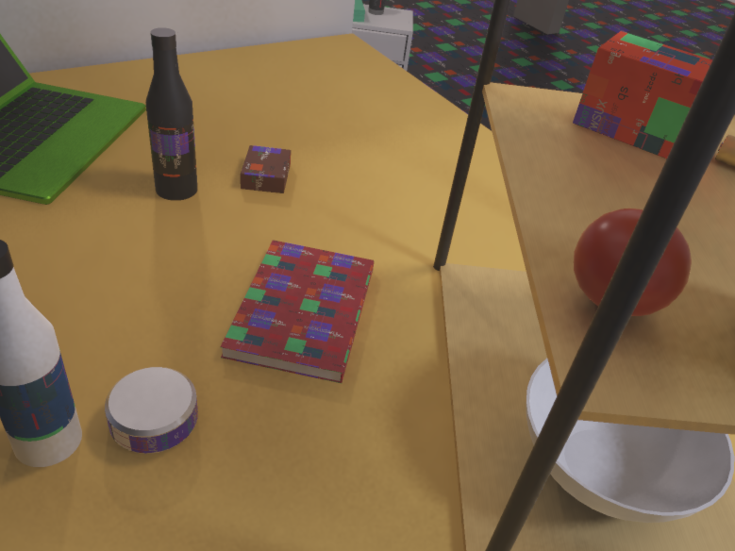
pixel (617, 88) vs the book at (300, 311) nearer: pixel (617, 88)
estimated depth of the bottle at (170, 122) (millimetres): 868
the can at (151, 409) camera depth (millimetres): 628
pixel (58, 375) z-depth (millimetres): 566
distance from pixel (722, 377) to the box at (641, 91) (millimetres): 313
